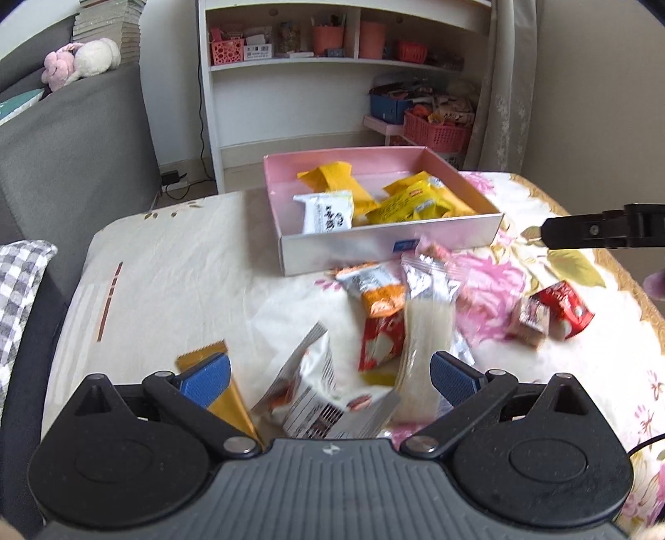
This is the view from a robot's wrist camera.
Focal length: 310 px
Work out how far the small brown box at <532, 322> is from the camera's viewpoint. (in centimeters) About 23.1 centimeters
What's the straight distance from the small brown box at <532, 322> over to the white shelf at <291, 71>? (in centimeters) About 115.5 centimeters
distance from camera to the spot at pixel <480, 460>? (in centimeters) About 4.9 centimeters
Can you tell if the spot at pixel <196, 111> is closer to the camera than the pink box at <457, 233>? No
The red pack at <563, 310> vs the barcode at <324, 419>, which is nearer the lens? The barcode
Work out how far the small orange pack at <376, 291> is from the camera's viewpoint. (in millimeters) About 266 millimeters
